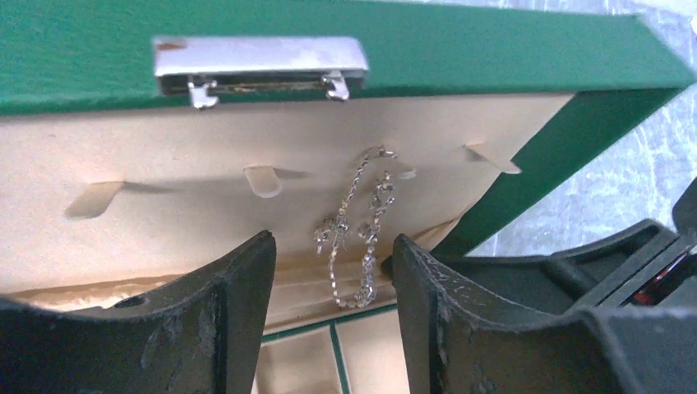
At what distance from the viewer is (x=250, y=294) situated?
4.36 inches

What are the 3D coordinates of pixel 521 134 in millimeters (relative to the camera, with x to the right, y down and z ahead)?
(64, -24, 130)

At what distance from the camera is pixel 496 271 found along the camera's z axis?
167 millimetres

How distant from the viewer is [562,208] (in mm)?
358

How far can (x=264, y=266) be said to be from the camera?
0.128 m

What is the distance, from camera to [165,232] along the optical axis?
5.26 inches

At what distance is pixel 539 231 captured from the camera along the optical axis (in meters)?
0.343

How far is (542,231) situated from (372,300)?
21.2 cm

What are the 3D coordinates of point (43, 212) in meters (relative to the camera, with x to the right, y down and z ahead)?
(-0.091, 0.004, 0.104)

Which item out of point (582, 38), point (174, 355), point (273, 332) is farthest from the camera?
point (273, 332)

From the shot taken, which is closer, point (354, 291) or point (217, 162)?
point (217, 162)

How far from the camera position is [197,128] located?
9.3 centimetres

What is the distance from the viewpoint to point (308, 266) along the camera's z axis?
20.4cm

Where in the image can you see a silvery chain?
[380, 197]

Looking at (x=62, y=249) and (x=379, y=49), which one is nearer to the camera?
(x=379, y=49)

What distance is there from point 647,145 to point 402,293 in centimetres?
46.5

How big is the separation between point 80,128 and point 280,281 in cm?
13.6

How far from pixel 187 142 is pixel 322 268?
0.127 meters
